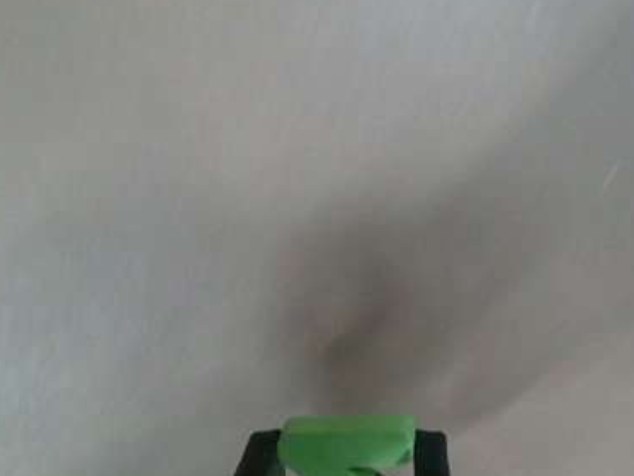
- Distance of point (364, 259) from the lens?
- Point (364, 259) appears at a camera distance of 17.3 centimetres.
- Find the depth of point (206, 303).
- The camera sees point (206, 303) at a depth of 17.8 centimetres.
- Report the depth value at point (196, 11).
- Seen from the camera, point (196, 11) lies at a depth of 16.4 centimetres.
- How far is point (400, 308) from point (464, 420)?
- The 3D distance between point (400, 308) and point (464, 420) comes to 3.7 centimetres.
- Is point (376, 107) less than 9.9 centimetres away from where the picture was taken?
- No.
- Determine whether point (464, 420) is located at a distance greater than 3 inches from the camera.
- Yes.
